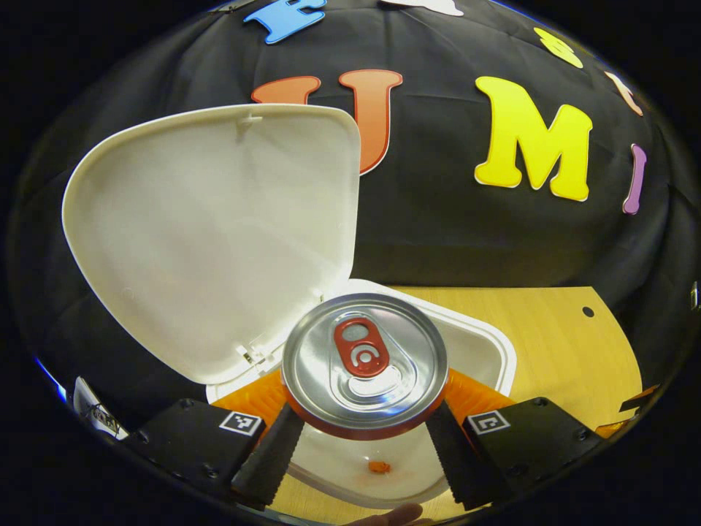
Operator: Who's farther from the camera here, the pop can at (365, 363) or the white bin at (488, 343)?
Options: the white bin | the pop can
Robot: the white bin
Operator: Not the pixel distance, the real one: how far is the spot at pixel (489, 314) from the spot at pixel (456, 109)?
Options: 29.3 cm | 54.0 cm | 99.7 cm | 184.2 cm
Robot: 54.0 cm
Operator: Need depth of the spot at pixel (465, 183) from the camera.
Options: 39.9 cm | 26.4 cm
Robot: 39.9 cm
